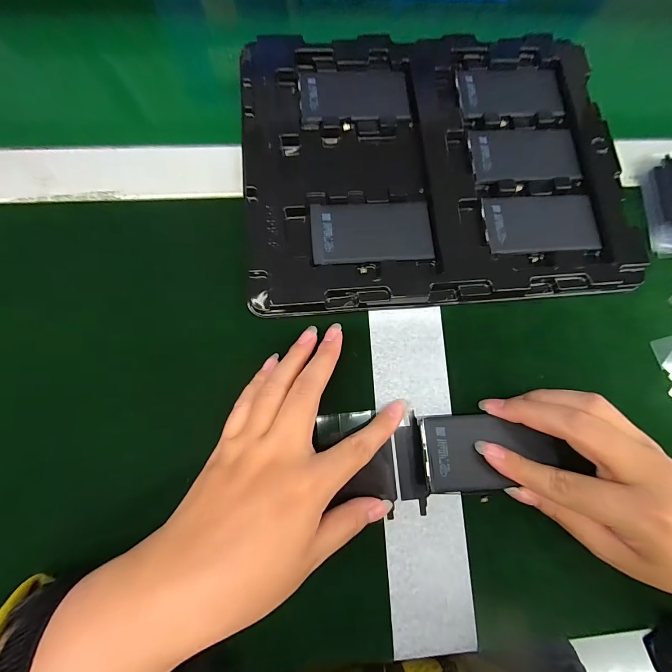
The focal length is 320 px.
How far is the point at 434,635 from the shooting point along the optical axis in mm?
189

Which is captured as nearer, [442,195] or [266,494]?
[266,494]

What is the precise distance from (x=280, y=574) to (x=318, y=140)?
277 mm

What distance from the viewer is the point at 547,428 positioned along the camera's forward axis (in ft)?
0.590

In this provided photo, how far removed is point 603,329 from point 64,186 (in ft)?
1.302

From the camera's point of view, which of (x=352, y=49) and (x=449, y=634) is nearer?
(x=449, y=634)

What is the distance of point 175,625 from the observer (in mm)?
136

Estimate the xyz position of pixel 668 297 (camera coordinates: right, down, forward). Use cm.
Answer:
(24.8, -2.8, 23.7)

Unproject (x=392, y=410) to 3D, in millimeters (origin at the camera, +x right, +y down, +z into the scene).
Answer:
(36, 48, 203)

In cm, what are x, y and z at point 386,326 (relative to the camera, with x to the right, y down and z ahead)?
(3.5, -0.6, 21.9)

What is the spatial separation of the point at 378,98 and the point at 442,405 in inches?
9.16

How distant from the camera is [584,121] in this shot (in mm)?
245

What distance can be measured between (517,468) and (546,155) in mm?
227

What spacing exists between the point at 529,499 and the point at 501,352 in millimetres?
93

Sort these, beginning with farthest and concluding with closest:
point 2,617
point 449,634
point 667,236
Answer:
point 667,236 > point 449,634 > point 2,617

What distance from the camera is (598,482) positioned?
0.167 metres

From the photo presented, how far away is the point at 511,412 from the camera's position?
193 mm

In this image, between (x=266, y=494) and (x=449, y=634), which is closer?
(x=266, y=494)

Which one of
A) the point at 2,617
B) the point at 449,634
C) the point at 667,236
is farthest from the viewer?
the point at 667,236

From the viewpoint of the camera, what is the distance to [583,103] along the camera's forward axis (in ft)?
0.808

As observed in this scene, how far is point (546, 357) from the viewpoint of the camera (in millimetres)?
226

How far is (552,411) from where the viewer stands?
0.179 metres

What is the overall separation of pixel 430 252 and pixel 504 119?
0.433ft
